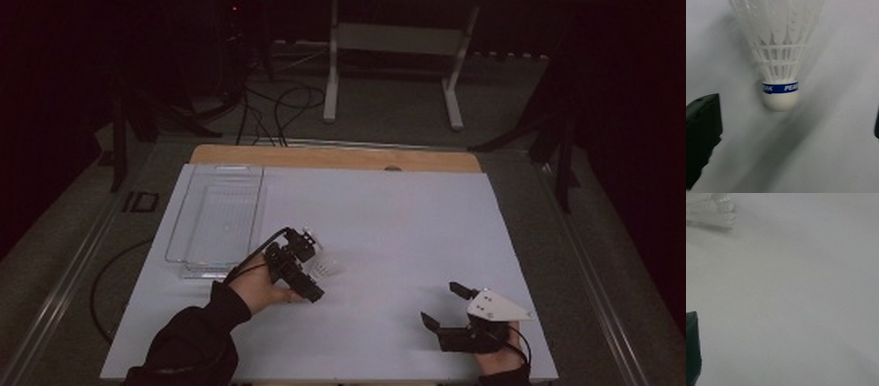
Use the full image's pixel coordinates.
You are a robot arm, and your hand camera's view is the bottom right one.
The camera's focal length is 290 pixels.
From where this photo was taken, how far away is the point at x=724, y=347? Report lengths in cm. About 17.7 cm from the camera.
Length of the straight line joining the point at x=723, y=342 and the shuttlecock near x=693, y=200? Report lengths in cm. They're about 14.5 cm apart.
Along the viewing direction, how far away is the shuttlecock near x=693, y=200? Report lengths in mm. The shuttlecock near x=693, y=200 sits about 262 mm away.
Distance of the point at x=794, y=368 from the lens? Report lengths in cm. It's roughly 16.6 cm from the lens.
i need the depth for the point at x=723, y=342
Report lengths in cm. 18.1 cm.
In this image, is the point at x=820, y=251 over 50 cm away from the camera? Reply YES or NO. NO.
